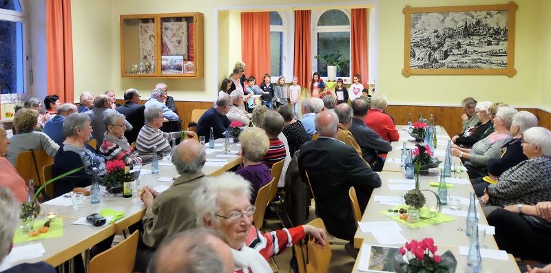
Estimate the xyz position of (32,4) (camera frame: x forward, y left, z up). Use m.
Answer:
(9.20, 4.34, 2.36)

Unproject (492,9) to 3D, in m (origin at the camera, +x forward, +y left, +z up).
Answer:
(9.45, -3.98, 2.33)

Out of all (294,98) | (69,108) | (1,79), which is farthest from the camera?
(294,98)

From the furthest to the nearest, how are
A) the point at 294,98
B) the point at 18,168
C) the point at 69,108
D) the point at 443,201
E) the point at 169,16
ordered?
the point at 294,98 > the point at 169,16 > the point at 69,108 > the point at 18,168 > the point at 443,201

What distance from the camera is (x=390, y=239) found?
9.05 ft

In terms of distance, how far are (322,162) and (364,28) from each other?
405 inches

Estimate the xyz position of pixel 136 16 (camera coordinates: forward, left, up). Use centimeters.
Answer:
(1096, 297, 257)

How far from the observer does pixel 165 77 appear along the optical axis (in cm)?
1088

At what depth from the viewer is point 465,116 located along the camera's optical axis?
806cm

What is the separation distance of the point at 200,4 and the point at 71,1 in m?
2.53

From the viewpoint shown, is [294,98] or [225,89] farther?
[294,98]

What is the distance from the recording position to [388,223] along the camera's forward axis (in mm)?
3021

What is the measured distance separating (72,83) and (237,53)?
465cm

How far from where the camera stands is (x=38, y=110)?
7.51 metres

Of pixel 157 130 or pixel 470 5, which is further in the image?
pixel 470 5

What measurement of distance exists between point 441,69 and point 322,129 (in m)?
6.41

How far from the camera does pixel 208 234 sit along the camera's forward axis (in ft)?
4.17

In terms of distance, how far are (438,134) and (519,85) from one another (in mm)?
3013

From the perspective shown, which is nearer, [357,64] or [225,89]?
[225,89]

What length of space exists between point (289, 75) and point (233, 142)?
8.06 m

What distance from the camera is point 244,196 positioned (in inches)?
90.0

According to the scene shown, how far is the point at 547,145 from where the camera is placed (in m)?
3.73

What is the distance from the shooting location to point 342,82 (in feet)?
42.5
